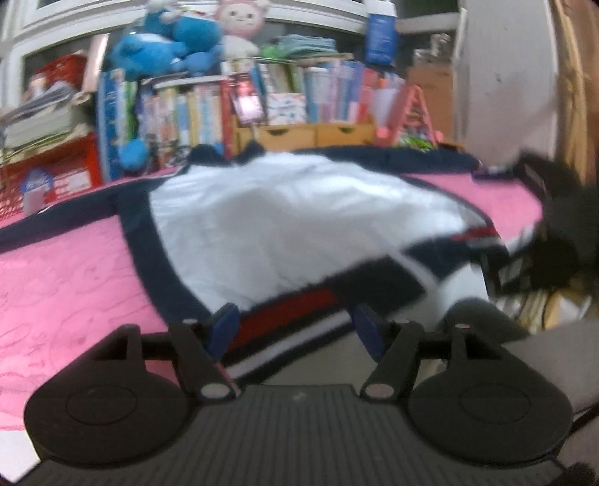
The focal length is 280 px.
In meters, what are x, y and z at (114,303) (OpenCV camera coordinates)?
(-0.149, 0.050, 0.186)

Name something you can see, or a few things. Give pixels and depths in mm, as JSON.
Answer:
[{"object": "pink cover", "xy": [67, 269], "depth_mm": 223}, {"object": "white sweater", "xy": [284, 224], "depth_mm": 281}]

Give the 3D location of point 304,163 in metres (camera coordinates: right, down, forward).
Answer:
(0.011, -0.166, 0.570)

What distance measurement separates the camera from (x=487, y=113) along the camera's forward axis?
653mm

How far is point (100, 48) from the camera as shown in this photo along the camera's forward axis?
0.400 meters

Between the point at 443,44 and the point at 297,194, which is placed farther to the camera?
the point at 443,44

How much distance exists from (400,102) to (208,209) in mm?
706

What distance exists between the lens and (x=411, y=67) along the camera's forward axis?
31.13 inches

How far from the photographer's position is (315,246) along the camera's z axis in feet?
0.789

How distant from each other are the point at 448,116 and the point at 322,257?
826mm

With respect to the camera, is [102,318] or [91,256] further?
[91,256]

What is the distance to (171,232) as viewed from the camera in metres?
0.264

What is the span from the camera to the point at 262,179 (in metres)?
0.483

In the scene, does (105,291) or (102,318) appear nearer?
(102,318)

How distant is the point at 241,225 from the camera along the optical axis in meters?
0.273

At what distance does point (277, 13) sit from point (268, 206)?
85.2cm

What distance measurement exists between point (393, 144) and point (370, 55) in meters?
0.367

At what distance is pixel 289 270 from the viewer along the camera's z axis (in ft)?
0.684
